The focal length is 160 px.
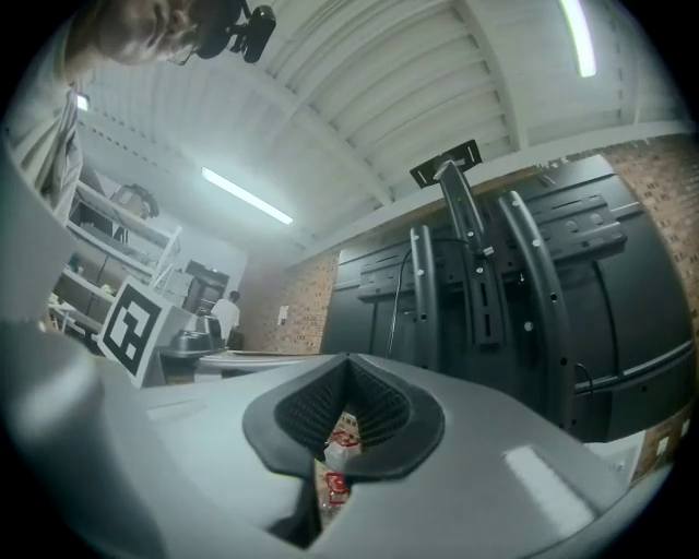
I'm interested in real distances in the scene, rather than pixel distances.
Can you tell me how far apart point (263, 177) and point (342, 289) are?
1.96 m

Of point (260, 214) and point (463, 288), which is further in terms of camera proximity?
point (260, 214)

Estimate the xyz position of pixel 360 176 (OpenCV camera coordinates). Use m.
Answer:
(0.107, -0.988, 1.496)

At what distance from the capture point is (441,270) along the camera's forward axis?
33.1cm

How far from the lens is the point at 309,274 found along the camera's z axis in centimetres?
236.6

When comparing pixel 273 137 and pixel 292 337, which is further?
pixel 292 337

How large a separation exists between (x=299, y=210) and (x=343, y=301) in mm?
2030

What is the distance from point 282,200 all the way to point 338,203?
79.4 cm

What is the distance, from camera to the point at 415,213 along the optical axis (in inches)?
57.10

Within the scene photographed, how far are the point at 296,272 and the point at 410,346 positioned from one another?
8.451ft

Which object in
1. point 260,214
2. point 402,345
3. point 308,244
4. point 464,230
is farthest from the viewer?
point 308,244

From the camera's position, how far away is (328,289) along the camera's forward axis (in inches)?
75.48

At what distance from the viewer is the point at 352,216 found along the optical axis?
218.5 cm

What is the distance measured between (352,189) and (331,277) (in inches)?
43.25

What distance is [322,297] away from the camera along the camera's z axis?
193.1 centimetres

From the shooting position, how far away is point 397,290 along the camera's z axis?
392 mm

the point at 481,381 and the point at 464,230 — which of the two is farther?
the point at 464,230

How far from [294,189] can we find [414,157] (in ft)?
4.79

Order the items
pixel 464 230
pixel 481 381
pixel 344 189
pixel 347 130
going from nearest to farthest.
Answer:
pixel 481 381
pixel 464 230
pixel 347 130
pixel 344 189

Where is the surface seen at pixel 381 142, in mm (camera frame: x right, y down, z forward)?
(297, -1256, 1294)

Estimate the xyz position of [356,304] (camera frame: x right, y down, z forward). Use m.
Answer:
(0.023, 0.105, 0.597)

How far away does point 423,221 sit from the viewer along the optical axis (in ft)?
1.87

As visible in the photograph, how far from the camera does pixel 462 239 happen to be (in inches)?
12.19
